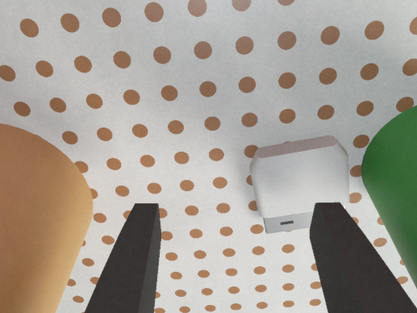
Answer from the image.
- I'm wondering how far the spot at 163,200 is from the plug @ 298,181.
- 2.1 inches
- Give me the depth of the plug @ 298,181.
- 5.4 inches
- What's the camera depth reading for the spot at 318,33?
- 4.7 inches
- Estimate depth: the spot at 164,3.
- 4.5 inches
- Tell me the distance from the viewpoint to the spot at 282,34.
- 4.7 inches
- which is deeper the spot at 166,284 or the spot at 163,200
- the spot at 166,284
